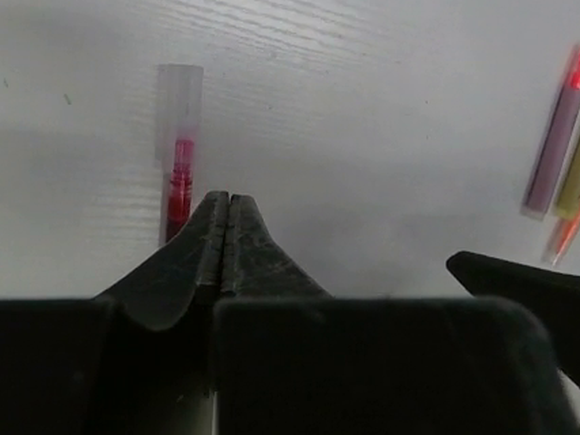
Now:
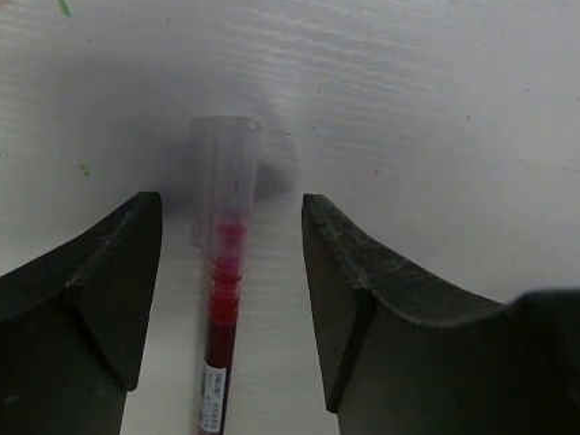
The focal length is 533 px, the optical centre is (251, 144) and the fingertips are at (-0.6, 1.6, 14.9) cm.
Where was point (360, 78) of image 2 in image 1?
[257, 37]
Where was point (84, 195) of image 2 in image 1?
[67, 118]
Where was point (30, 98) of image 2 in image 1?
[33, 44]
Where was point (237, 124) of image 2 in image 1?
[185, 67]
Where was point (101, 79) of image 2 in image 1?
[82, 31]
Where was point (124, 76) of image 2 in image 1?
[99, 30]
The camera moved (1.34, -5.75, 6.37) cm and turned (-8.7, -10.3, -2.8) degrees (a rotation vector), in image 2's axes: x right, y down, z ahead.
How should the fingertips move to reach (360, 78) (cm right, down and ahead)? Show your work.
Match in image 1: (257, 37)
Lens distortion: small
With the camera's turn undone = (257, 37) rotated by (8.7, 10.3, 2.8) degrees = (364, -51)
Disparity in y = -51 - 78 = -129 px
Pixels from centre = -51 - 144 = -195 px
Depth = (focal length * move down - pixels from centre * move ahead) / disparity = (533 * (-5.75) - (-195) * 6.37) / (-129) = (-3064.75 - (-1242.15)) / (-129) = -1822.6 / (-129) = 14.1 cm
Right of the camera = (x - centre x) * depth / focal length = (360 - 251) * 14.1 / 533 = 2.9 cm
Down from the camera = (y - centre y) * depth / focal length = (78 - 144) * 14.1 / 533 = -1.7 cm
Offset = (right, down, depth) - fingertips = (2.9, -1.7, 14.1) - (-0.6, 1.6, 14.9) = (3.5, -3.3, -0.8) cm
Would the fingertips close on that exact spot? no
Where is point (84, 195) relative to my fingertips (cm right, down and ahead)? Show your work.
Match in image 1: (67, 118)
Lens distortion: small
With the camera's turn undone = (67, 118) rotated by (8.7, 10.3, 2.8) degrees = (170, 32)
Disparity in y = 32 - 195 = -163 px
Pixels from centre = 32 - 144 = -112 px
Depth = (focal length * move down - pixels from centre * move ahead) / disparity = (533 * (-5.75) - (-112) * 6.37) / (-163) = (-3064.75 - (-713.44)) / (-163) = -2351.31 / (-163) = 14.4 cm
Right of the camera = (x - centre x) * depth / focal length = (84 - 251) * 14.4 / 533 = -4.5 cm
Down from the camera = (y - centre y) * depth / focal length = (195 - 144) * 14.4 / 533 = 1.4 cm
Offset = (right, down, depth) - fingertips = (-4.5, 1.4, 14.4) - (-0.6, 1.6, 14.9) = (-3.9, -0.2, -0.5) cm
Would the fingertips close on that exact spot? maybe
